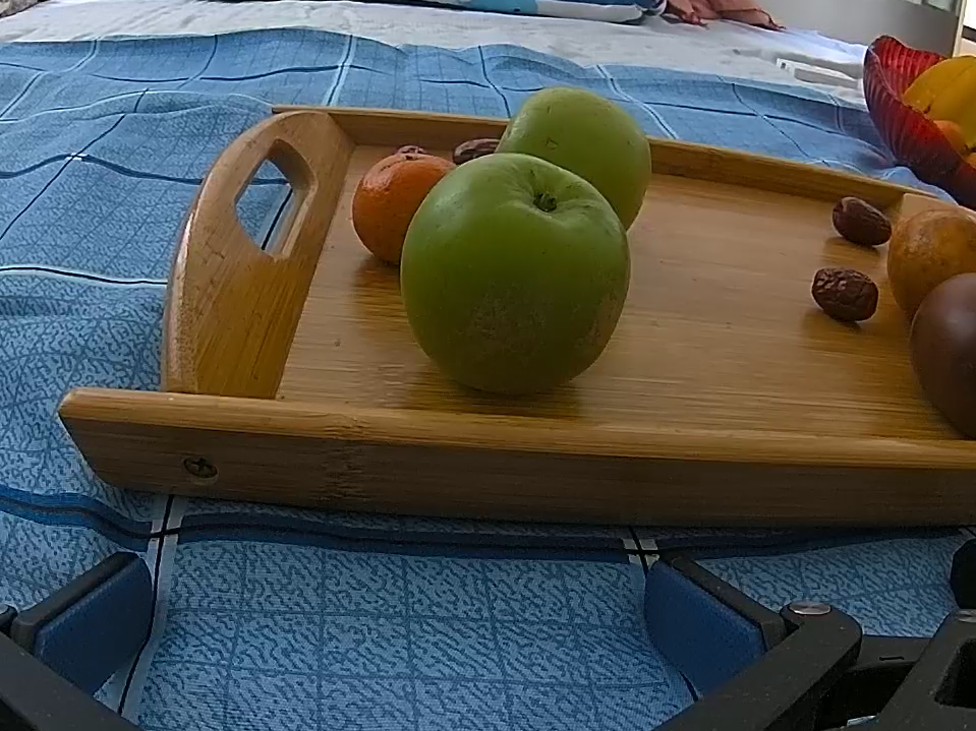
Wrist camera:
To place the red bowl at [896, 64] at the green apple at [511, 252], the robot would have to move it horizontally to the left in the image.
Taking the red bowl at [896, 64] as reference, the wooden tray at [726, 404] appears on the left side in the photo.
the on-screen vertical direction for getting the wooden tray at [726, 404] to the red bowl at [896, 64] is up
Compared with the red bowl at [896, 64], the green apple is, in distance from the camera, closer.
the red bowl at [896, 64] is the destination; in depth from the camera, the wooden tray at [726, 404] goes farther
